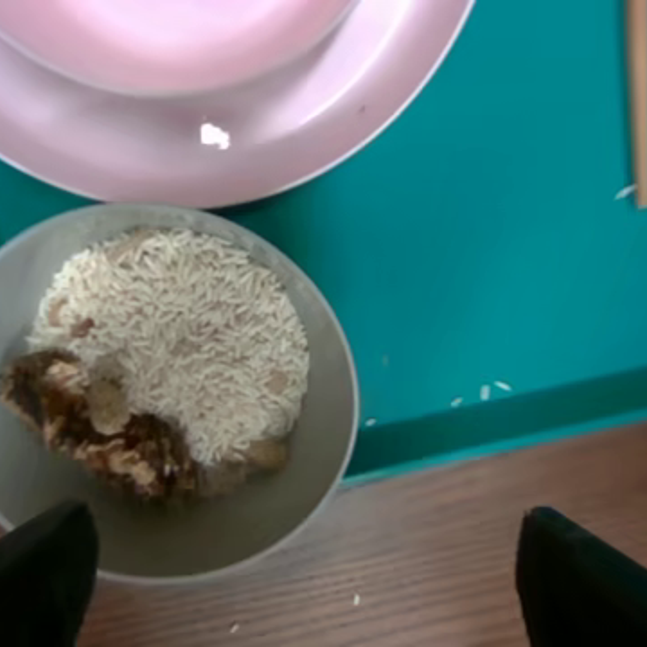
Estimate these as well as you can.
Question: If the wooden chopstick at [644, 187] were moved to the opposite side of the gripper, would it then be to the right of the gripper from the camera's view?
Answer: no

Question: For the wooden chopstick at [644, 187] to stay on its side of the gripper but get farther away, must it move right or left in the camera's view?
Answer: right

